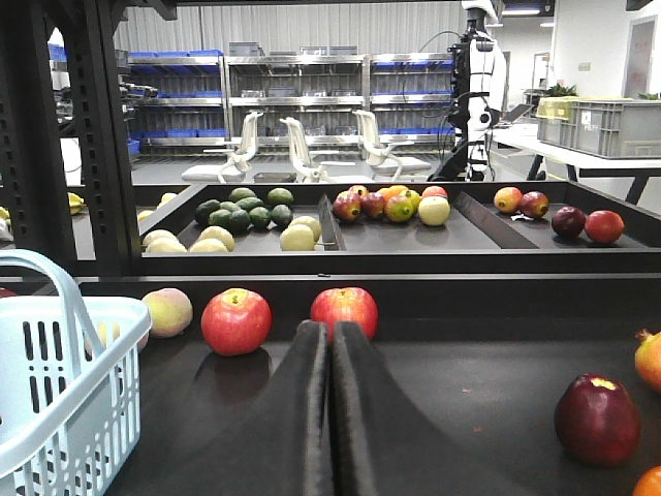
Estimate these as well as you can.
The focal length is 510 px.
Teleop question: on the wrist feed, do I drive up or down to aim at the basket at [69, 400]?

down

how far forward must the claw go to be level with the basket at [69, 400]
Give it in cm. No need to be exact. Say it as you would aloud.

twenty-one centimetres

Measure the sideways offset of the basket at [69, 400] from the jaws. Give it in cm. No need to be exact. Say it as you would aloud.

left: nineteen centimetres

